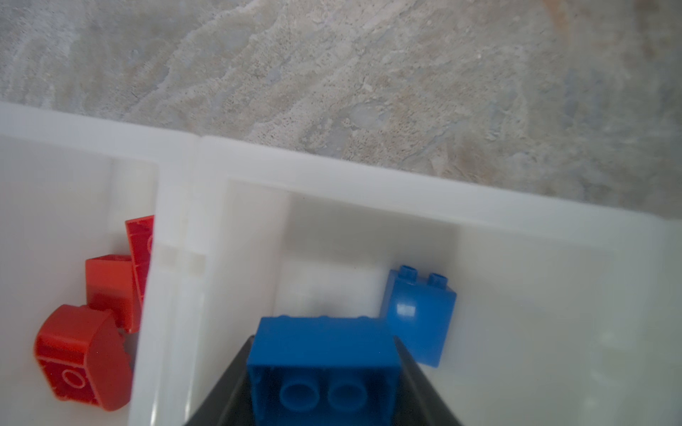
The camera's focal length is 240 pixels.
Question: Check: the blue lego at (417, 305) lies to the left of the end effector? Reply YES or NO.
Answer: NO

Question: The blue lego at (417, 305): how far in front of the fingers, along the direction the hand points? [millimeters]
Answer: ~28 millimeters

